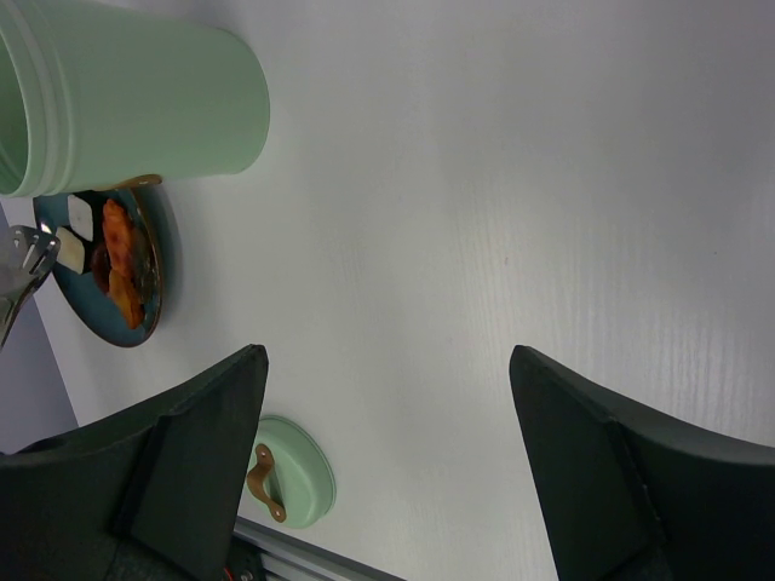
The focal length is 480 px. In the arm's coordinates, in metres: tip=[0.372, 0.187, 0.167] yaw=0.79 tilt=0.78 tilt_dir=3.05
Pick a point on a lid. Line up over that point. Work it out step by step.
Lid: pixel (288, 477)
Spot straight below the gripper: (531, 263)
Offset right in the image ≈ -0.192 m
Offset up in the image ≈ -0.211 m
Image right, in the arm's axes = (cos(yaw), sin(yaw)) = (cos(0.79), sin(0.79)) = (0.704, 0.710)
Image up, in the arm's axes = (-sin(yaw), cos(yaw)) = (-0.710, 0.704)
Move = offset right × image right + offset up × image up = -0.192 × (0.704, 0.710) + (-0.211) × (-0.710, 0.704) = (0.015, -0.285) m
New position = tip + move = (0.372, 0.187) + (0.015, -0.285) = (0.387, -0.098) m
Length of the move = √(0.015² + (-0.285)²) = 0.285 m
Lined up before the move (within 0.02 m)? 0.285 ≥ 0.02, so no
